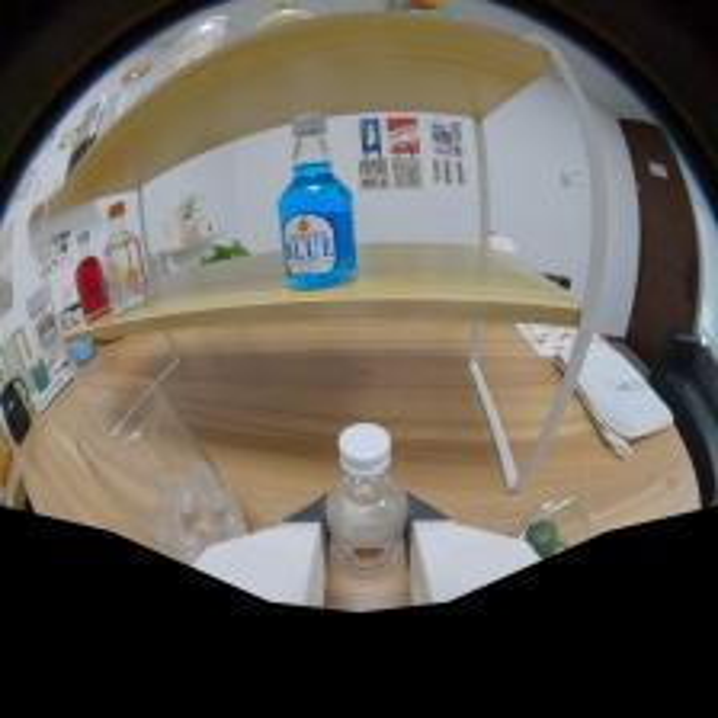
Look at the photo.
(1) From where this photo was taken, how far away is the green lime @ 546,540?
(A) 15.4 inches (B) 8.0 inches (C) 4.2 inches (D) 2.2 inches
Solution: (C)
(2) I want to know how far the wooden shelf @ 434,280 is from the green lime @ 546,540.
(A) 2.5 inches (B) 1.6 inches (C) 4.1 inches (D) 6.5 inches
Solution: (D)
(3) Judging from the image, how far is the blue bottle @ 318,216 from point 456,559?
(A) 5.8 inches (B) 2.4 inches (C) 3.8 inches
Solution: (A)
